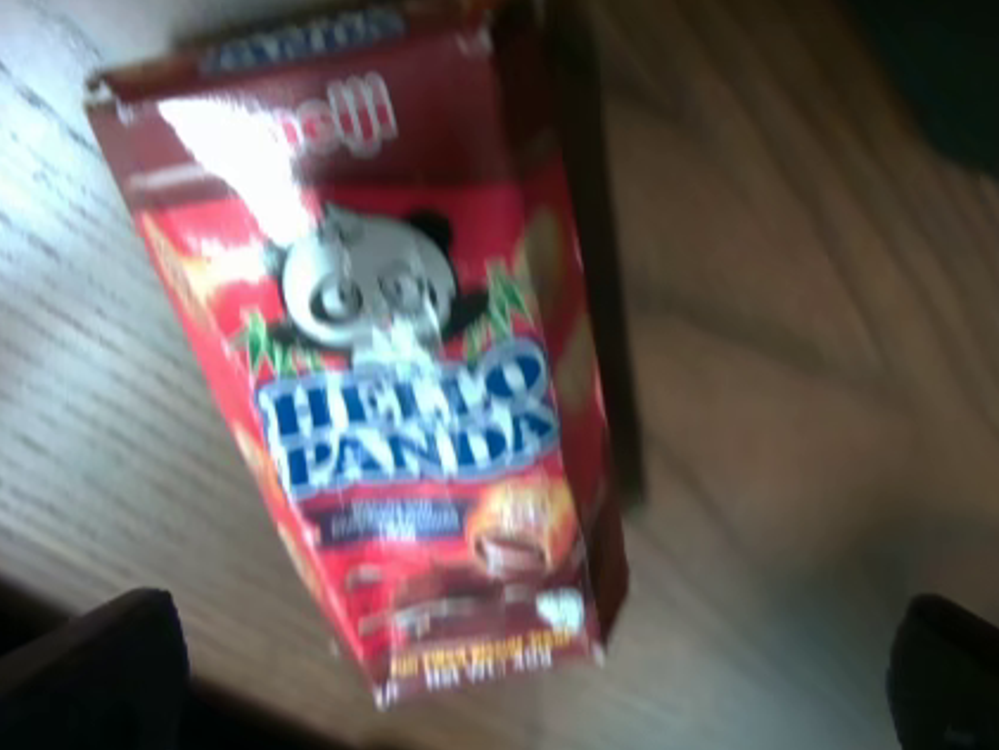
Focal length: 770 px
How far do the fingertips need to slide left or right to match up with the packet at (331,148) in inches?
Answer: 1.2 inches to the left.
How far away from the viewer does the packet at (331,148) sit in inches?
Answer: 4.7 inches.
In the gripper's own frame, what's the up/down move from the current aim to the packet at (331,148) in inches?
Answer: 1.9 inches up.
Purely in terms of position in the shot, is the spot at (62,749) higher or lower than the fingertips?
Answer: Lower.
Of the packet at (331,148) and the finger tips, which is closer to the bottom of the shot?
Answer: The finger tips.
